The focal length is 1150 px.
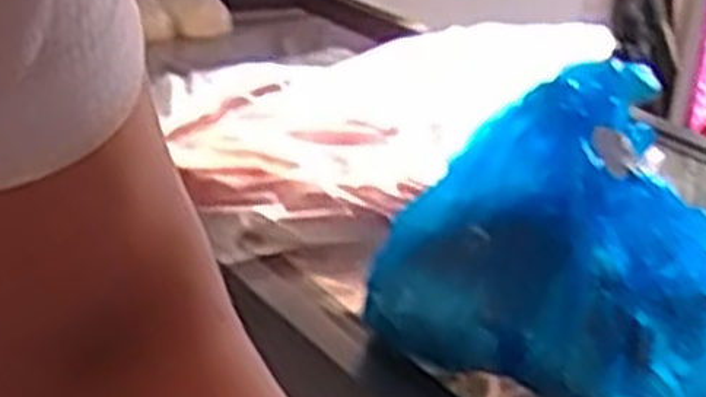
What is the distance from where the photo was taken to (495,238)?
101.1 cm

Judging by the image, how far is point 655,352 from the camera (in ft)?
3.20

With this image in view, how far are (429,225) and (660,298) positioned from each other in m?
0.22

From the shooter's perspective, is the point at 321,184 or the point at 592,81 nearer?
the point at 592,81

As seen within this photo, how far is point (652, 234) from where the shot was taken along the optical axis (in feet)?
3.40

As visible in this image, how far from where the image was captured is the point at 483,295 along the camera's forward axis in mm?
980

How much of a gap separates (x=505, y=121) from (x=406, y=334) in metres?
0.23

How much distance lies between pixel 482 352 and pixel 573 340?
0.09m

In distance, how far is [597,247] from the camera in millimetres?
1005

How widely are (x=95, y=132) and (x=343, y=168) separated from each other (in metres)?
1.02

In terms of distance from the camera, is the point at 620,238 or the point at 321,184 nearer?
the point at 620,238

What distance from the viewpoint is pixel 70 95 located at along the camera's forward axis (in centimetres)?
28.3

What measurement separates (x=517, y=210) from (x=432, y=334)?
140 mm

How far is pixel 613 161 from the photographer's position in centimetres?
104.3

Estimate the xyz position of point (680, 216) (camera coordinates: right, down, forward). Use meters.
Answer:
(0.295, 0.016, 1.021)

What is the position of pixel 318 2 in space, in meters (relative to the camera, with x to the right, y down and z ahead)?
(-0.079, -0.467, 2.799)

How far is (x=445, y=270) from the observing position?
1.01 meters

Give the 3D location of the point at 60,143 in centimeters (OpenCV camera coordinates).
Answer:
(-7.0, -1.3, 28.6)

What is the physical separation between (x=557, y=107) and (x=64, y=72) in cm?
82.7

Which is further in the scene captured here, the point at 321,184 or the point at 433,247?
the point at 321,184

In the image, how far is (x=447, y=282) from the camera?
39.28 inches
